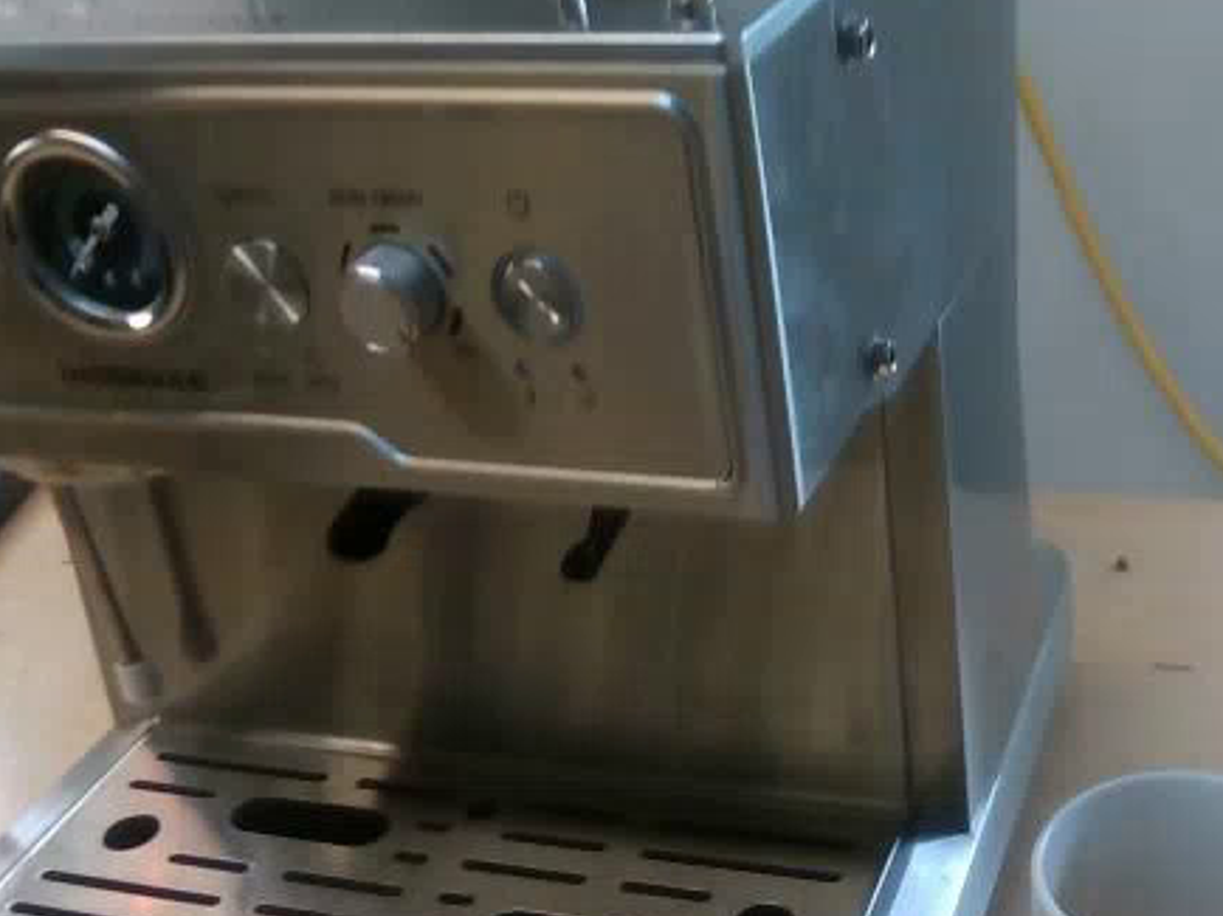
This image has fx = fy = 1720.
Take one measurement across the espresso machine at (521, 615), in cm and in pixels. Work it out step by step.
Actual span ≈ 34.9 cm
Opposite edges: (88, 615), (1069, 615)
Span in pixels = 1069 − 88 = 981 px
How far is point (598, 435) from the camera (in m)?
0.367
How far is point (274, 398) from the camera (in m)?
0.386
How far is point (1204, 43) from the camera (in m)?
1.144
